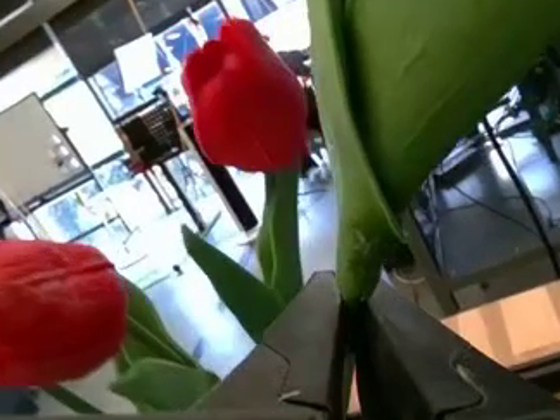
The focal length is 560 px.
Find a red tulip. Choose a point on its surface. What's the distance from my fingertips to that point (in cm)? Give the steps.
Where the fingertips would meet: pixel (347, 302), depth ≈ 11.0 cm
Red tulip: pixel (242, 87), depth ≈ 15.7 cm
Forward = object depth - fingertip depth = 15.7 - 11.0 = 4.7 cm
Right of the fingertips ≈ -2.5 cm
Down from the fingertips ≈ -5.2 cm
Straight-line distance = √(forward² + right² + down²) = √(4.7² + (-2.5)² + (-5.2)²) = 7.4 cm
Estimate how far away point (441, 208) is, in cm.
252.1
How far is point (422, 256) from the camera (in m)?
1.912
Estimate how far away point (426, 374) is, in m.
0.067
